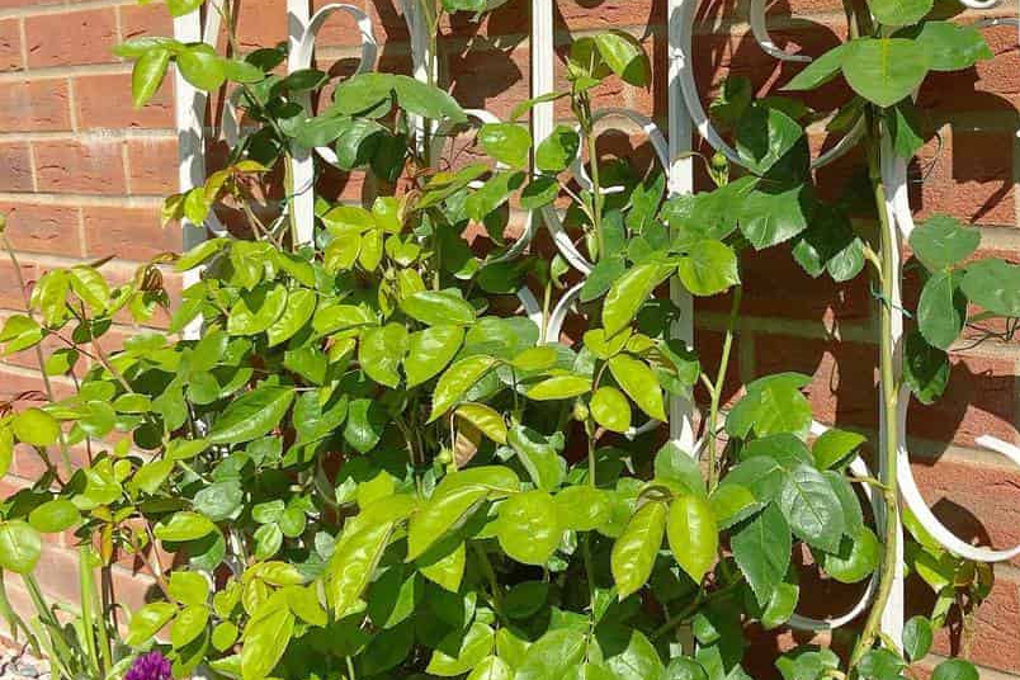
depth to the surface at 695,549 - 44.8 in
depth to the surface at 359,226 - 56.0 in
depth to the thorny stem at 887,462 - 51.1 in
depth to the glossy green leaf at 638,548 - 45.6 in
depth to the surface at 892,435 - 50.8 in
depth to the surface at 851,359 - 53.7 in
